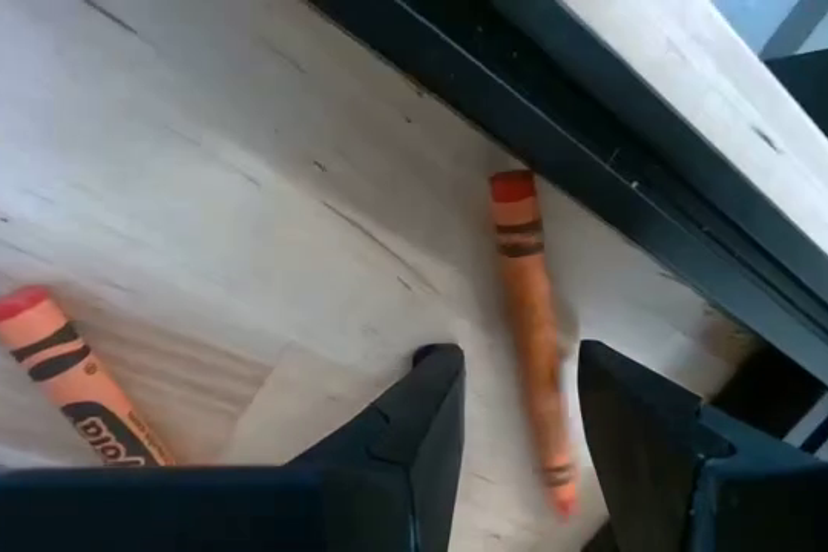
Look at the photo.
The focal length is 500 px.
Q: how should the end effector move to reach the orange crayon at [32, 328], relative to itself
[A] right by 8.3 cm, up by 2.0 cm, back by 2.5 cm
[B] left by 8.3 cm, up by 2.0 cm, back by 2.5 cm
A: B
